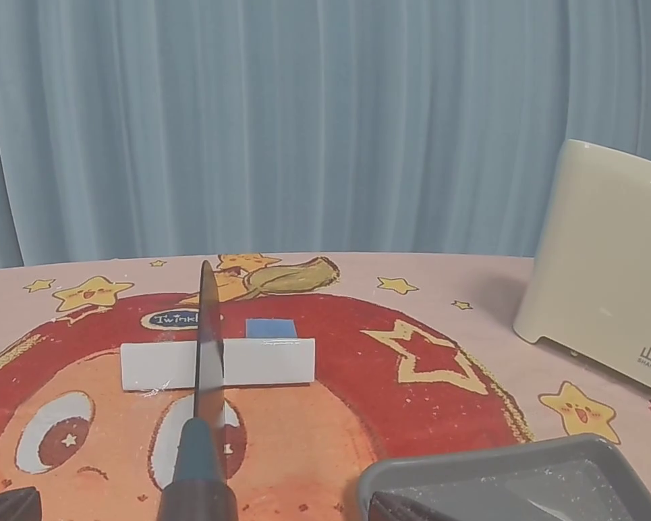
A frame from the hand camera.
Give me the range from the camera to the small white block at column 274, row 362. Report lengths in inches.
About 8 inches.
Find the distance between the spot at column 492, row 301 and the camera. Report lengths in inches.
About 14 inches.
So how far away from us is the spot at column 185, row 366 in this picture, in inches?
About 7 inches.
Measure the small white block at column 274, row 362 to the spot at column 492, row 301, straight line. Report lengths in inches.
About 10 inches.
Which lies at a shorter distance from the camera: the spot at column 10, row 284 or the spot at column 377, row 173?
The spot at column 10, row 284.
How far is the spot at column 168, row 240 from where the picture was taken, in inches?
About 34 inches.
